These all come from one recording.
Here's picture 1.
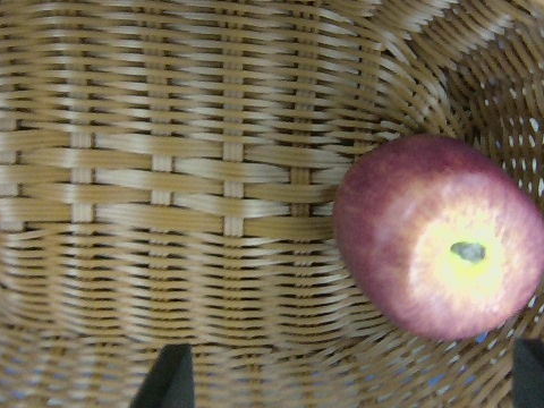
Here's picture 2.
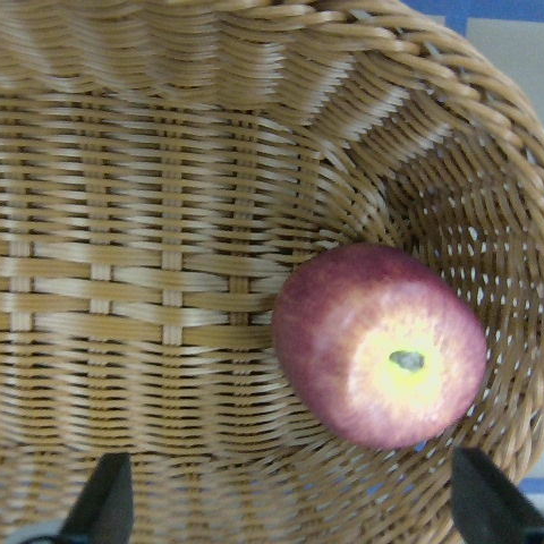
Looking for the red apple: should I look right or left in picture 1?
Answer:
right
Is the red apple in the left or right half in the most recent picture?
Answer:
right
